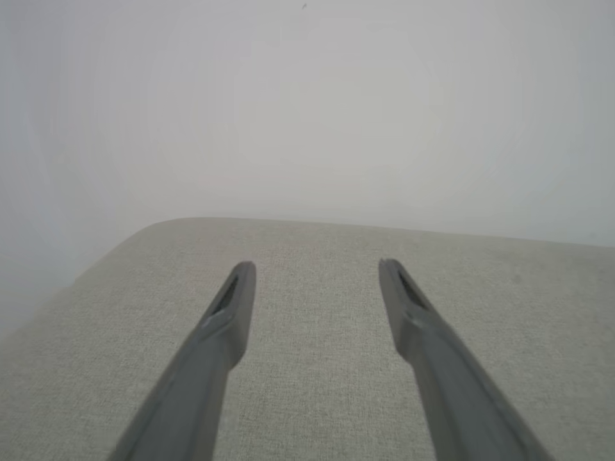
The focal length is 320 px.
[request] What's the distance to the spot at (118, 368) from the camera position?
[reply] 26.3 centimetres
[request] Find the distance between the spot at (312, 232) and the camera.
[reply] 47.1 centimetres
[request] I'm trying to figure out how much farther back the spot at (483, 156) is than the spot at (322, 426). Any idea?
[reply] 38.5 centimetres
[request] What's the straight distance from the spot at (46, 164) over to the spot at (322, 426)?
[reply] 76.1 centimetres
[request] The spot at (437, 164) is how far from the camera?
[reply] 62.0 centimetres
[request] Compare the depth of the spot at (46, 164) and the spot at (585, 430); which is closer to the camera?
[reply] the spot at (585, 430)
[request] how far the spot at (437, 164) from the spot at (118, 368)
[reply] 60.3 centimetres
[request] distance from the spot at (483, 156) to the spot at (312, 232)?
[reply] 39.9 centimetres
